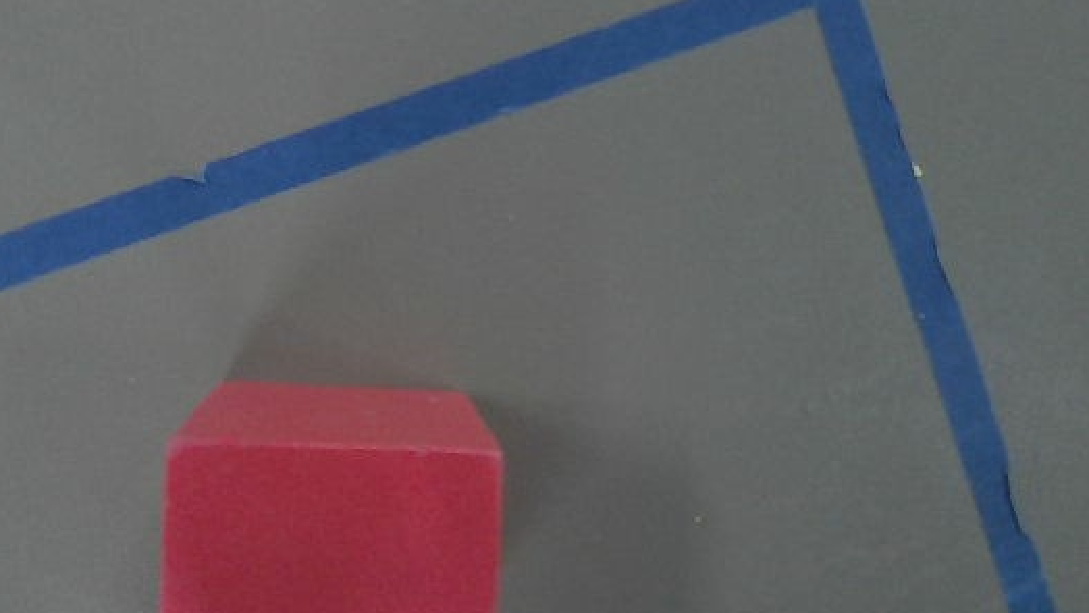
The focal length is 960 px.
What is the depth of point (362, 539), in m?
0.14
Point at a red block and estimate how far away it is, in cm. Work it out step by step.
Pixel: (329, 587)
Endpoints: (164, 553), (498, 565)
Size in pixels = sqrt((498 - 164)**2 + (565 - 553)**2) = 334 px
Actual size ~ 4.9 cm
Distance from the camera = focal length * actual size / size in pixels = 960 * 4.9 / 334 = 14.1 cm
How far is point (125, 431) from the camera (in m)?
0.19
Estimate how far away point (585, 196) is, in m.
0.19
